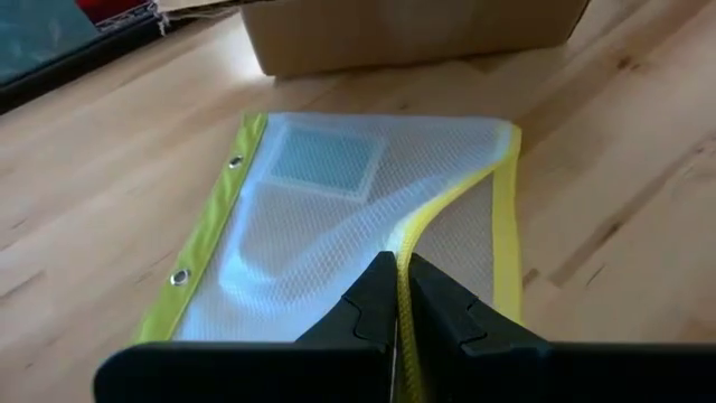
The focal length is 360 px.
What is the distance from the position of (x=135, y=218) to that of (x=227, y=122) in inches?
4.81

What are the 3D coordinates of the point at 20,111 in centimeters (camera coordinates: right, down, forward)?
(-37.8, -10.4, 39.8)

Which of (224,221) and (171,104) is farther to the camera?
(171,104)

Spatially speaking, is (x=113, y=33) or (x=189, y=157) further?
(x=113, y=33)

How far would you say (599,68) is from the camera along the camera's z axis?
349mm

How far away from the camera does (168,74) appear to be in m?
0.41

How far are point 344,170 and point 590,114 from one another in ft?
0.74

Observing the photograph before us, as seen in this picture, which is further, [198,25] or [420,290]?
[198,25]

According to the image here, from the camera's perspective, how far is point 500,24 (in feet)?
1.11

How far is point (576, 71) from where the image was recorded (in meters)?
0.35

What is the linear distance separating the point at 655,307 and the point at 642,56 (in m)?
0.26

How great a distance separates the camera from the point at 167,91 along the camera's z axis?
1.290 ft

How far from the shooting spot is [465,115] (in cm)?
33.4

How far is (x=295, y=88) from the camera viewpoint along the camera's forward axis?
0.37m

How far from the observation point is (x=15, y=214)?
323mm

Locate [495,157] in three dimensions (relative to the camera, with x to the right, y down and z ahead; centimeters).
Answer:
(11.3, -4.0, 30.4)

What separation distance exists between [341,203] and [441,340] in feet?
0.78

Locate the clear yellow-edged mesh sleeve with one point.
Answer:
(335,242)
